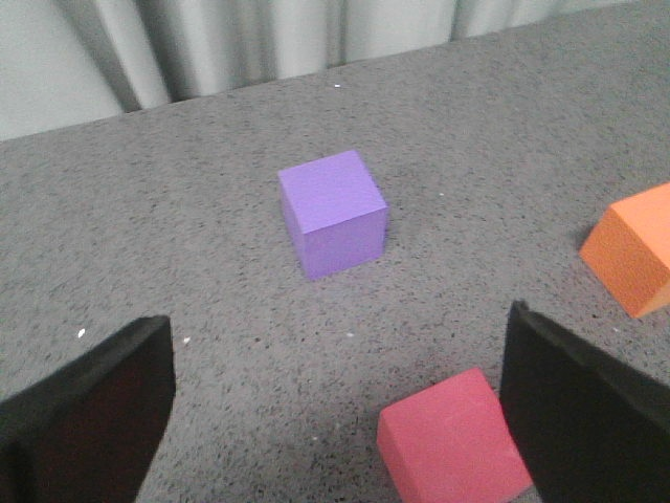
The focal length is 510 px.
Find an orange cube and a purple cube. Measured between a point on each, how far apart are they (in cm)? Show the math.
Orange cube: pixel (626, 248), depth ≈ 33.8 cm
Purple cube: pixel (336, 210), depth ≈ 34.5 cm
Difference in the image plane ≈ 19.1 cm
Depth difference = 34.5 - 33.8 = 0.7 cm
Total distance = sqrt(difference in the image plane^2 + depth difference^2) = sqrt(19.1^2 + 0.7^2) = 19.1 cm
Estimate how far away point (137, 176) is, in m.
0.45
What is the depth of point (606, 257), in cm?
35.8
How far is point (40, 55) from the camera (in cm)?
43.9
